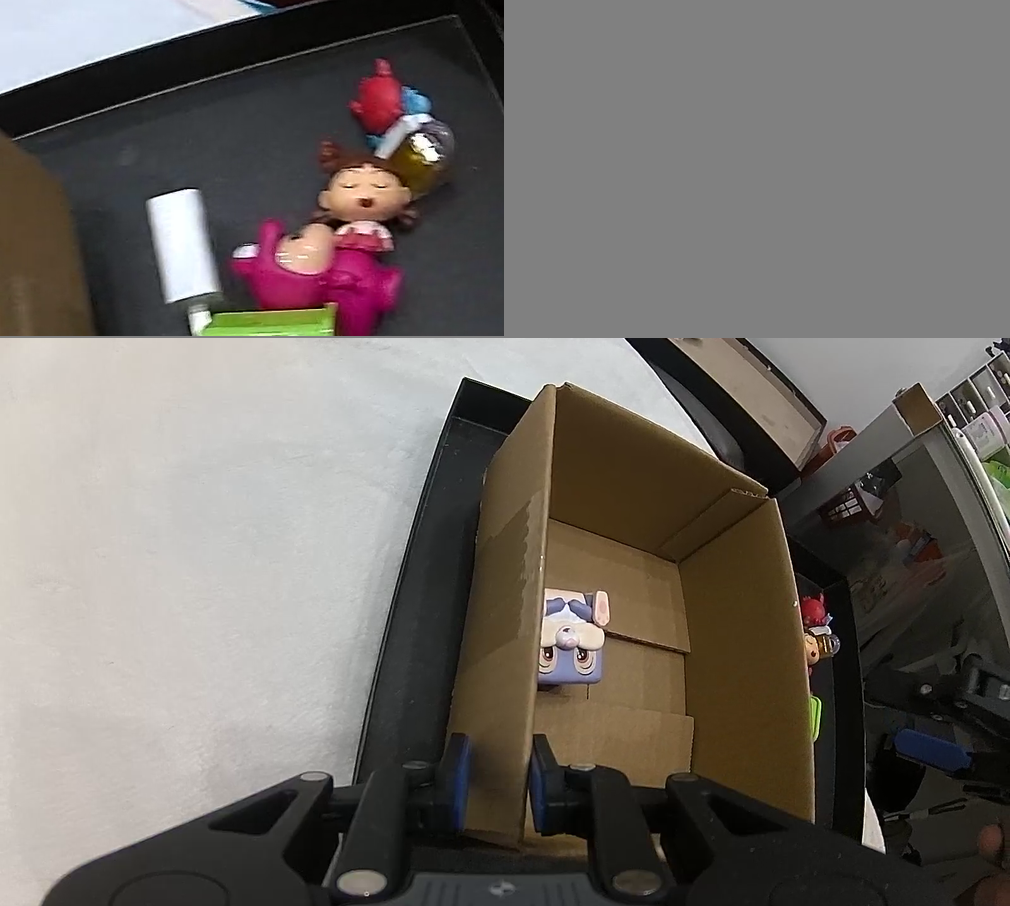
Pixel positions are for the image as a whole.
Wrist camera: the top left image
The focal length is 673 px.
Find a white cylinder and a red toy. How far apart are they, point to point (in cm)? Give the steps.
White cylinder: pixel (183, 248), depth ≈ 25.8 cm
Red toy: pixel (379, 93), depth ≈ 27.8 cm
Difference in the image plane ≈ 10.6 cm
Depth difference = 27.8 - 25.8 = 2.0 cm
Straight-line distance = √(difference in the image plane² + depth difference²) = √(10.6² + 2.0²) = 10.8 cm
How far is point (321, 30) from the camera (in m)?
0.31
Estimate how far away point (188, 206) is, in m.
0.27
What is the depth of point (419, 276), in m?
0.27
